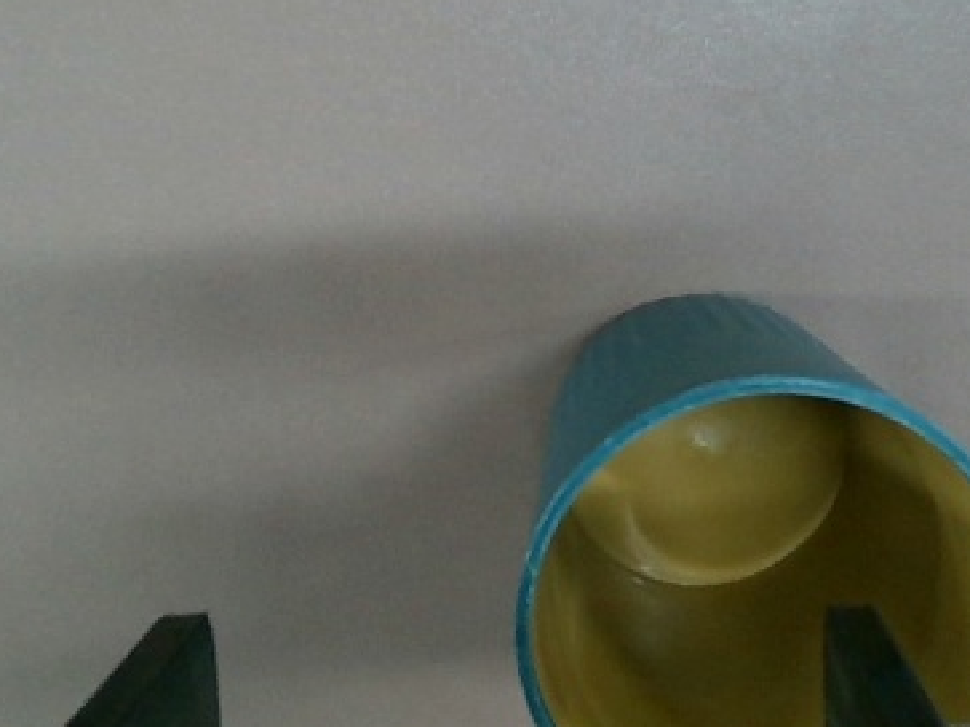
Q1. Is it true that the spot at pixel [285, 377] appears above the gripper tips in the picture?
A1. yes

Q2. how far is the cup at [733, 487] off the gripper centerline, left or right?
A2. 47 millimeters to the right

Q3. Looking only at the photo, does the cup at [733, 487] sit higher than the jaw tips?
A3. yes

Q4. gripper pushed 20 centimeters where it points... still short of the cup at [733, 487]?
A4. no

